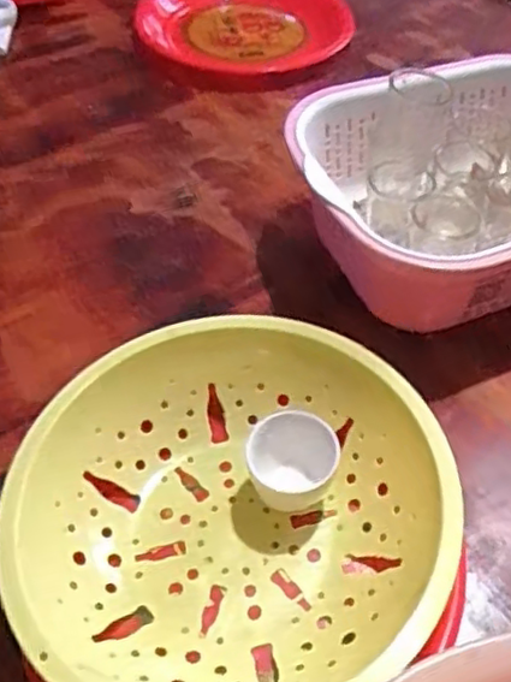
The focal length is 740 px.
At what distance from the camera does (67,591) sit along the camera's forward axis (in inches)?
17.48

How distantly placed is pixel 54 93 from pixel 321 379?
0.517 metres

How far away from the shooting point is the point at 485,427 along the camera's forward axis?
1.733ft

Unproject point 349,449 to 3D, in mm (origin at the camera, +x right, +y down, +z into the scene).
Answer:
(64, 73, 507)

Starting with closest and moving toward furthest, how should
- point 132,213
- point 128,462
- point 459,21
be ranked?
1. point 128,462
2. point 132,213
3. point 459,21

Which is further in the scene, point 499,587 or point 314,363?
point 314,363

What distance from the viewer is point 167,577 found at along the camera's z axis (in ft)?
1.555

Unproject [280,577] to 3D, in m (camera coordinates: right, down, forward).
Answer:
(0.017, 0.144, 0.471)

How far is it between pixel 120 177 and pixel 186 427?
32.0cm

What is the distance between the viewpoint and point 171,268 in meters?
0.647

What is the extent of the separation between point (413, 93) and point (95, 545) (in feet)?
1.445

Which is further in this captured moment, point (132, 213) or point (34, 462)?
point (132, 213)

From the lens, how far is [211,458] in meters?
0.523

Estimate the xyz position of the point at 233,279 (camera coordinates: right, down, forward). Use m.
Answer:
(-0.018, -0.052, 0.630)

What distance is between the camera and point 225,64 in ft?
2.834

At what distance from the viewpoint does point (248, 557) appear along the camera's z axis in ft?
1.570

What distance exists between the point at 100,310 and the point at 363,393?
0.781 feet

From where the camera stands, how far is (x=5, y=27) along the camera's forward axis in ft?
2.931

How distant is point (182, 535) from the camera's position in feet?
1.610

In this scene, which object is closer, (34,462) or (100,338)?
(34,462)

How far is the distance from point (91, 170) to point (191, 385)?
0.321m

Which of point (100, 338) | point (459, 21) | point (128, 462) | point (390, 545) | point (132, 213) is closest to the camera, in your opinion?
point (390, 545)

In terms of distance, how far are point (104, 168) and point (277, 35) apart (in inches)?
12.84
